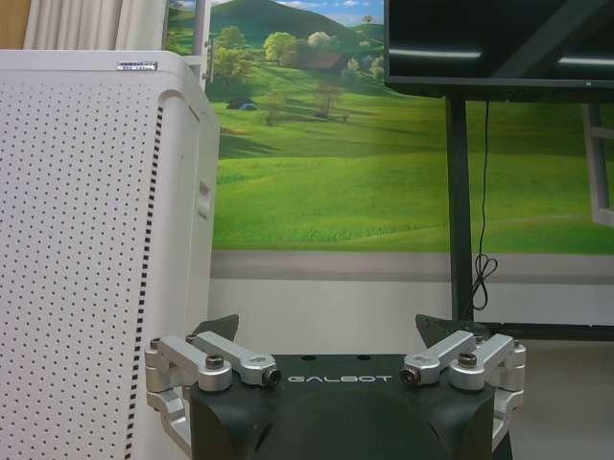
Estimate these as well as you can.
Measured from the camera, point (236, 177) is 114 cm away.
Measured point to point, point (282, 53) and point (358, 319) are 86 cm apart.
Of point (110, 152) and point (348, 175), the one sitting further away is point (348, 175).
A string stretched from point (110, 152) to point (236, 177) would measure 54 cm.
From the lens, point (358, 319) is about 107 cm away.
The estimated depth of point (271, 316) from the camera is 108 cm.
